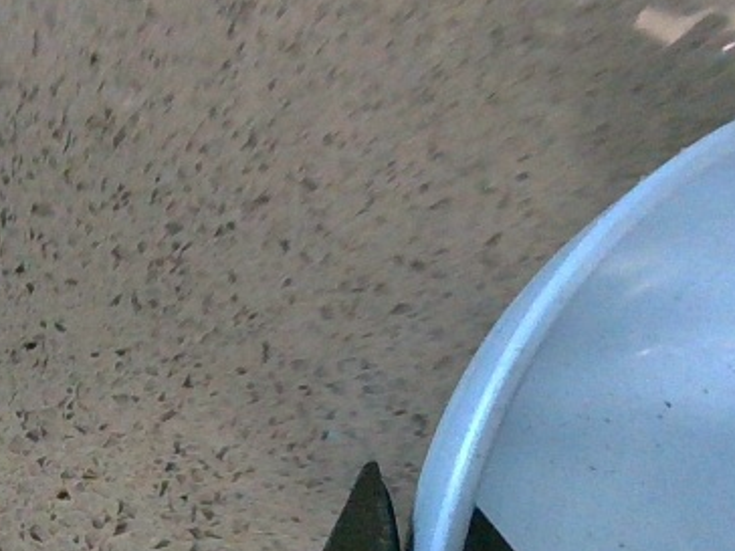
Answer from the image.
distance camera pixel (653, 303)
5.0 inches.

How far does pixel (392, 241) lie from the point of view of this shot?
6.6 inches.

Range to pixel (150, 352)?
6.1 inches.

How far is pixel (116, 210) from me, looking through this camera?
6.3 inches.

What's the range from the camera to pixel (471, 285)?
6.6 inches.

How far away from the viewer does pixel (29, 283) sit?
6.1 inches.

